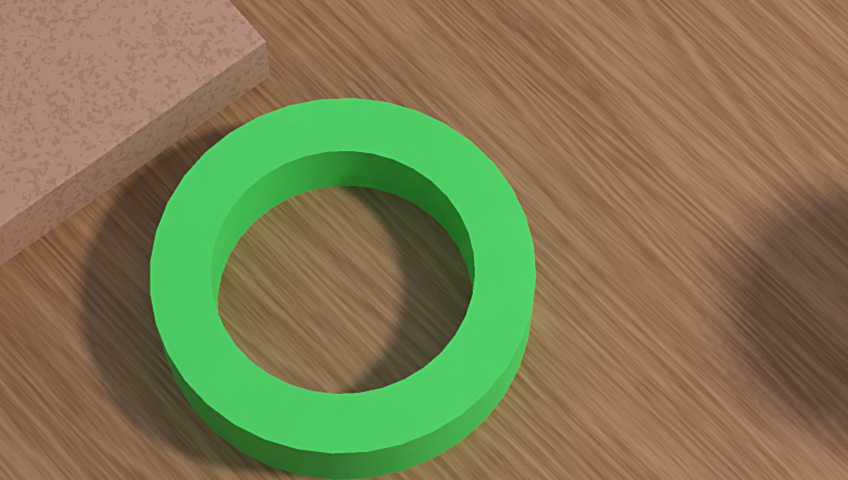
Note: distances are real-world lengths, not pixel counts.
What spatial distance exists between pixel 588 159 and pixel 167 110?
5.07 inches

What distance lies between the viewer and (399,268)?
657 millimetres

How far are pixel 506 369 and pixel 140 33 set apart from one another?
0.153 meters

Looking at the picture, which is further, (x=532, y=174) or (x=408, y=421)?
(x=532, y=174)

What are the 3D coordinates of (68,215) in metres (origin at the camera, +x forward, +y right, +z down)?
(0.661, -0.107, -0.007)

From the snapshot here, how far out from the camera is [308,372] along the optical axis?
2.110 feet

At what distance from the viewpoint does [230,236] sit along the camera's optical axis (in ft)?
2.133

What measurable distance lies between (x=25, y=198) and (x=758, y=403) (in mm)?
222

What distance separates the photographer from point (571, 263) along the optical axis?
657 mm

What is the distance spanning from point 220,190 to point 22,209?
58mm

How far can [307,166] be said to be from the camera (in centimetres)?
65.1

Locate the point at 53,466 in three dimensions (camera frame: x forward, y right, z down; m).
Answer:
(0.631, -0.107, 0.065)

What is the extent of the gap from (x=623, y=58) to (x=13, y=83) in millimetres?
188

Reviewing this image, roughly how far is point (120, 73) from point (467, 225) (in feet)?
0.376

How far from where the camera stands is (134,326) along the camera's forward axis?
2.128ft

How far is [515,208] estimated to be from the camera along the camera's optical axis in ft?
2.094

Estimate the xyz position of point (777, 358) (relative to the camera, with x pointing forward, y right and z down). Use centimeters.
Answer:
(64.5, 10.4, 3.5)

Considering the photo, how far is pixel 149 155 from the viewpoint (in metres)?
0.667

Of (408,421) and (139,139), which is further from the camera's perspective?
(139,139)

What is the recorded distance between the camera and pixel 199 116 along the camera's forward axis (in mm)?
670
